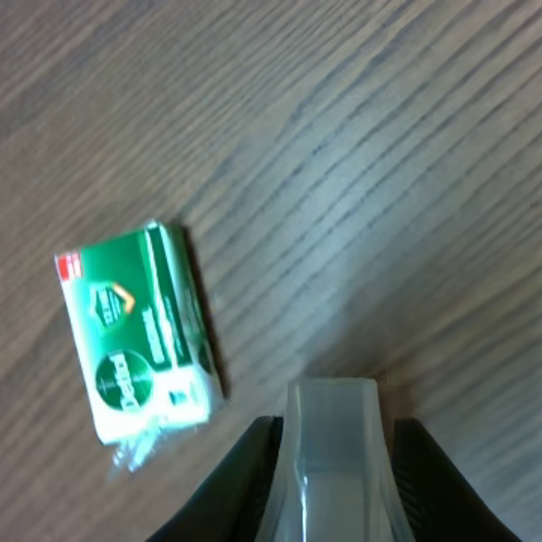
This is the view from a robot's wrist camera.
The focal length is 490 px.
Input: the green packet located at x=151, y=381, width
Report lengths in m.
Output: 0.056 m, roughly.
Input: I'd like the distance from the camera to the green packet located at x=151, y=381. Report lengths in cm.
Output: I'd estimate 21.0 cm.
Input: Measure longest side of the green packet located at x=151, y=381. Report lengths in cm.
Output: 8.5 cm end to end.
